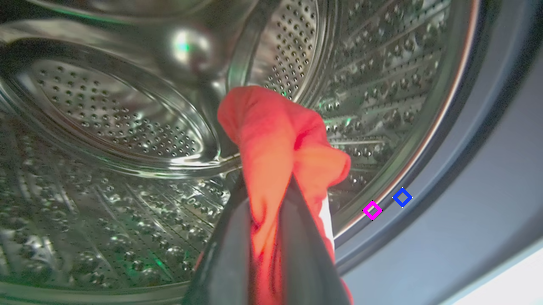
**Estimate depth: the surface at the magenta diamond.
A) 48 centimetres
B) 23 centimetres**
B

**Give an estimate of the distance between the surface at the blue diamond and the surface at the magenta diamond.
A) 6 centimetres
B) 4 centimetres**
B

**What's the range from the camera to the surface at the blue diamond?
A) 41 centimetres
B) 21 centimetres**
B

